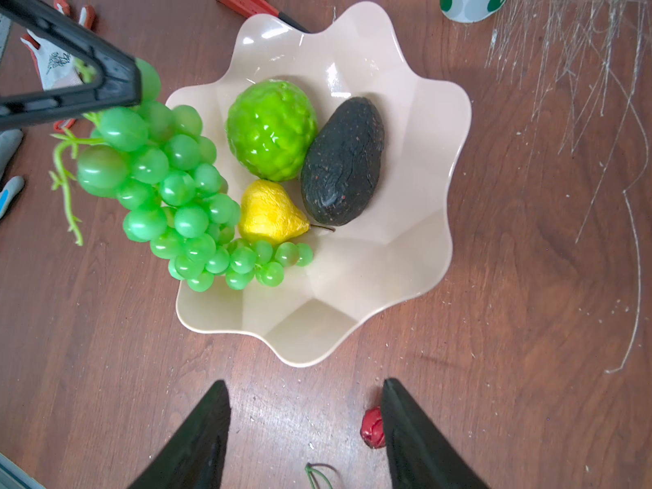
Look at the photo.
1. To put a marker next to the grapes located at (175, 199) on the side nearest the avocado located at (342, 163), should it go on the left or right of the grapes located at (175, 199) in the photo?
Right.
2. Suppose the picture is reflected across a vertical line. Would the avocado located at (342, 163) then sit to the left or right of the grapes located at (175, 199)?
Left.
